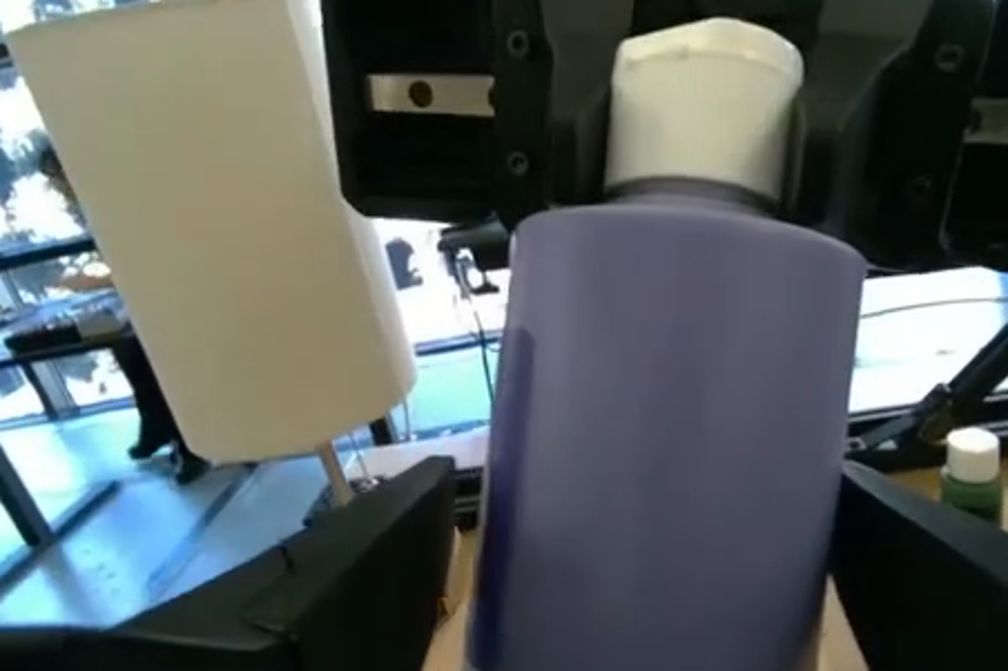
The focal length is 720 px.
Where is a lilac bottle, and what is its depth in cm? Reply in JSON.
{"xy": [667, 446], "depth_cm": 8.6}
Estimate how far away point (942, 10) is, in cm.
13.3
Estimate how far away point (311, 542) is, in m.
0.075
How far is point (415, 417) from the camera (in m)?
2.836
